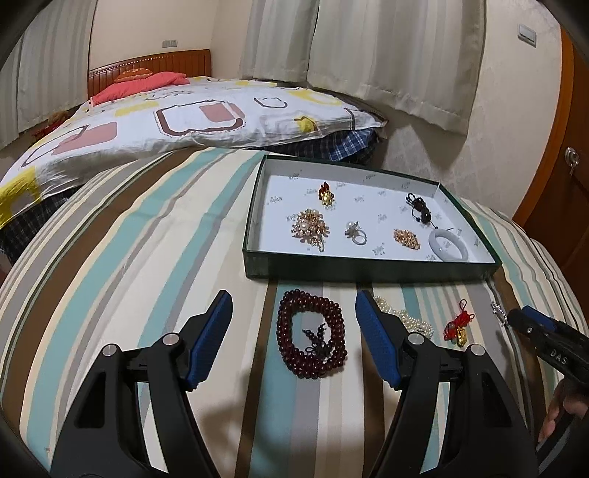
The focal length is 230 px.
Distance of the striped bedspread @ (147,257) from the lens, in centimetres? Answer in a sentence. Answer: That's 19.4 centimetres.
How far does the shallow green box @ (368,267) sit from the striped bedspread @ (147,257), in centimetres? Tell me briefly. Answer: approx 21.4 centimetres
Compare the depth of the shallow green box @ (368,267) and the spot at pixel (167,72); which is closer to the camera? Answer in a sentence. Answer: The shallow green box @ (368,267) sits closer.
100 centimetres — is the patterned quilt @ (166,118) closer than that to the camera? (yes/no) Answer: yes
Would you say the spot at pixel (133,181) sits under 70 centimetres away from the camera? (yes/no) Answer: yes
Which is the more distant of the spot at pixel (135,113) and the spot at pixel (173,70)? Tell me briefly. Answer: The spot at pixel (173,70), I'd say.
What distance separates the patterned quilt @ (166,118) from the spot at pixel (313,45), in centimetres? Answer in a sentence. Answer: I'd say 95.6 centimetres.
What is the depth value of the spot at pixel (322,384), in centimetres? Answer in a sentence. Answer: Its depth is about 13.4 centimetres.
